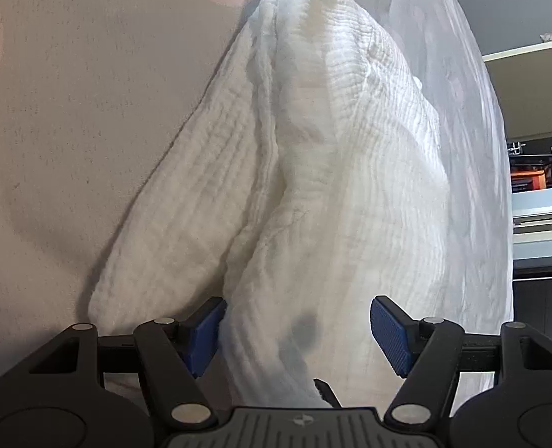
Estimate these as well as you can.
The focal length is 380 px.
[request] What's the depth to the point at (364, 33)?
[reply] 9 inches from the camera.
[request] please estimate depth for the point at (45, 16)
[reply] Looks like 4 inches.
[request] Work out how far the point at (82, 286) is from the camera's viewpoint.
[reply] Approximately 5 inches.
[request] What depth would a depth sensor at the camera report for the point at (533, 179)?
[reply] About 117 inches from the camera.
[request] I want to know how far the point at (515, 141) is from the point at (364, 33).
[reply] Somewhere around 94 inches.
[request] Measure how far the point at (531, 53) and the point at (82, 286) are from each other.
[reply] The distance is about 80 inches.
